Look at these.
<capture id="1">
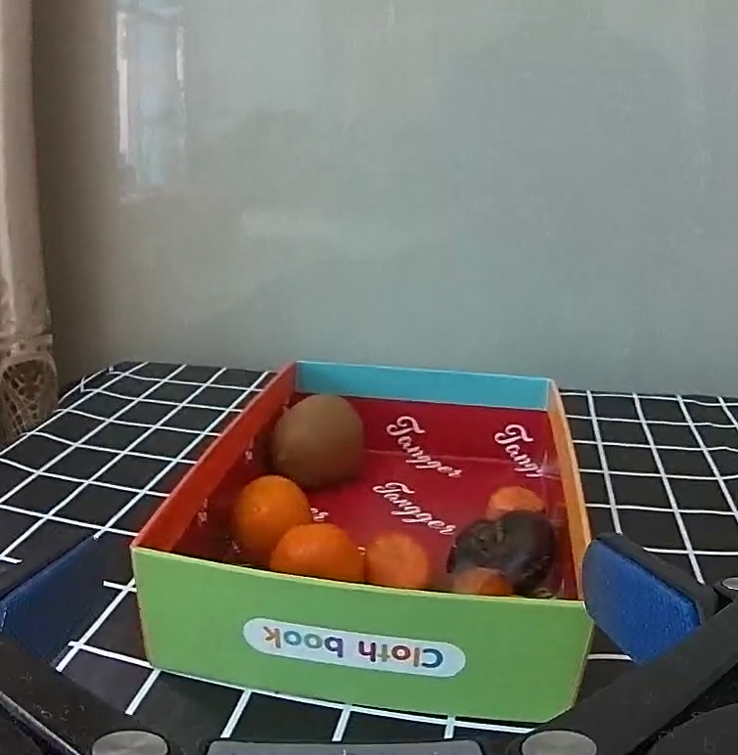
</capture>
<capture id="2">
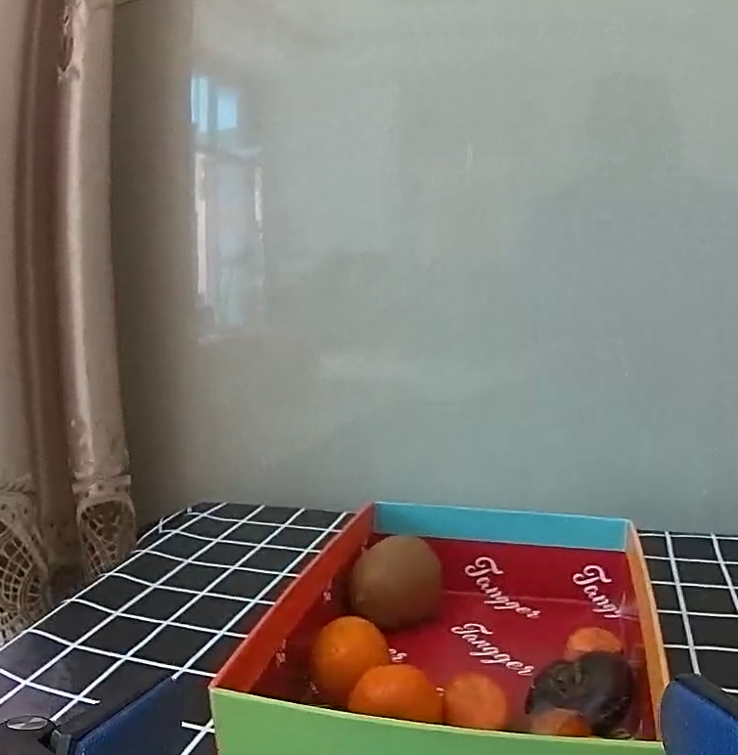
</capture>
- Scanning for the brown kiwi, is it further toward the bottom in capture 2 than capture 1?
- yes
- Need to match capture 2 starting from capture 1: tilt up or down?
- up
